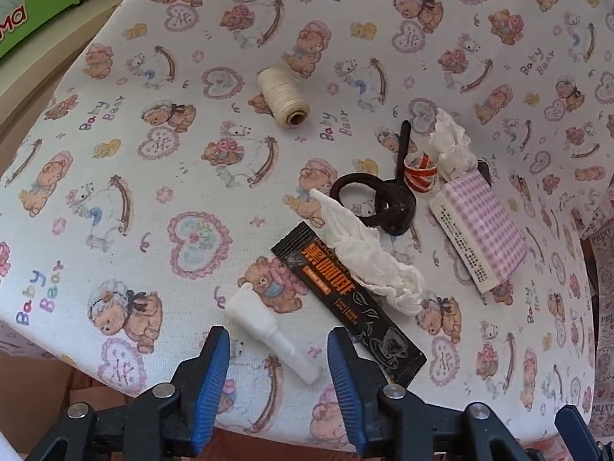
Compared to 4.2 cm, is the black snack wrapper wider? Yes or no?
no
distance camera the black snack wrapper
14.5 cm
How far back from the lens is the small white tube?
12.5 cm
